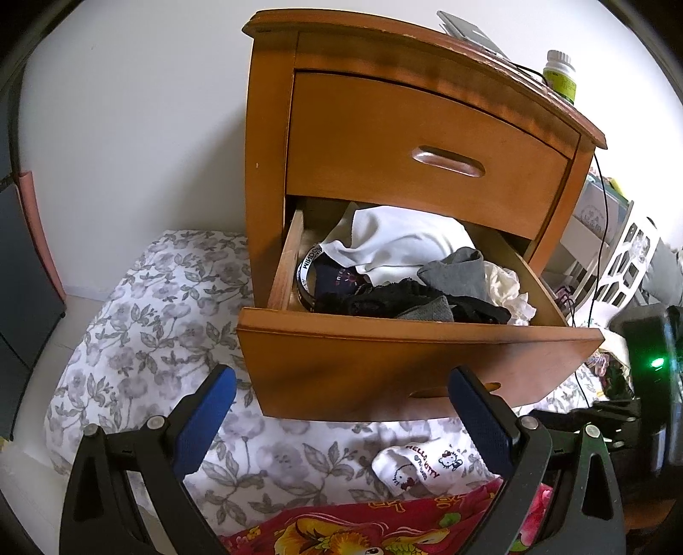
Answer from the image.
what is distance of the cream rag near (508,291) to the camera 0.303 m
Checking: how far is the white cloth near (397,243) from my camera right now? 0.287 m
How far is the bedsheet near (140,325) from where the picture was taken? 0.430 m
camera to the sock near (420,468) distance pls 0.288 m
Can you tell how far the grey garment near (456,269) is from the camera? 0.254 m
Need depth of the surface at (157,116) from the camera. 0.469 m
